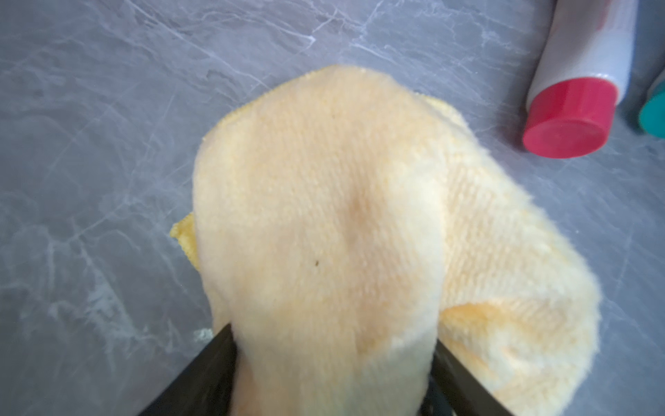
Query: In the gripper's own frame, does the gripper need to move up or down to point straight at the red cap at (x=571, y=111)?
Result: Shift up.
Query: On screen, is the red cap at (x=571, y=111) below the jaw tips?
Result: No.
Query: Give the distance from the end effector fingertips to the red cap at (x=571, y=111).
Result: I estimate 133 mm.
